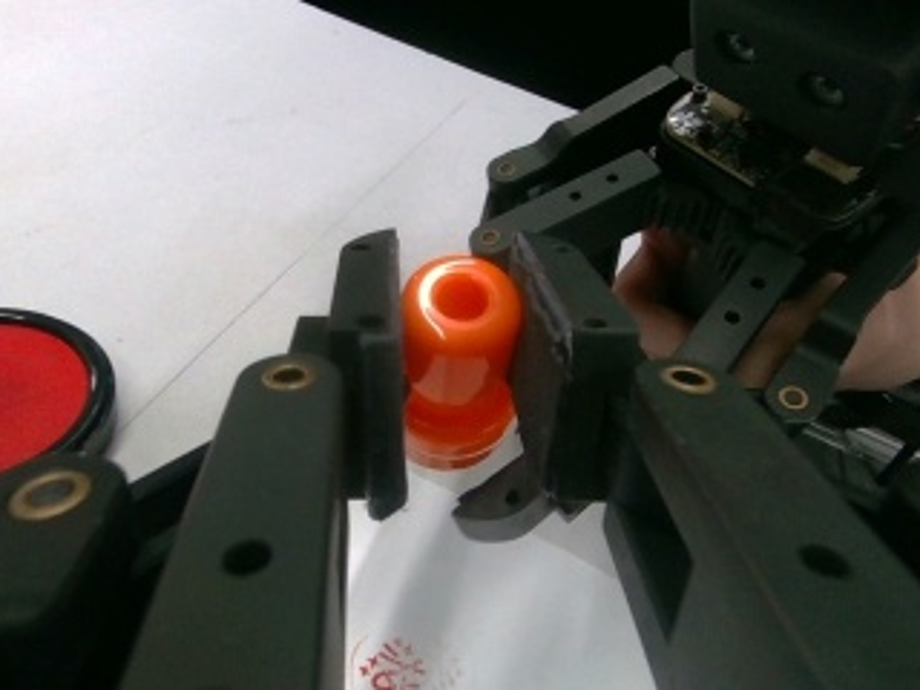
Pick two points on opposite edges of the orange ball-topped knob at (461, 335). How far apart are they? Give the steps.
True span ≈ 3.7 cm
Edges: (461, 257), (461, 467)
Span in pixels = 467 - 257 = 210 px
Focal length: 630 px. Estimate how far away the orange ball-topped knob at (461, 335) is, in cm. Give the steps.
Depth = focal length · true span / span in pixels = 630 · 3.7 / 210 = 11.1 cm
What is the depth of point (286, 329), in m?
0.232
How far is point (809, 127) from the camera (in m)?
0.136
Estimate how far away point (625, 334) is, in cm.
8.2
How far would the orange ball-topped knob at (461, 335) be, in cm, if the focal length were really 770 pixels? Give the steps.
Depth = focal length · true span / span in pixels = 770 · 3.7 / 210 = 13.6 cm
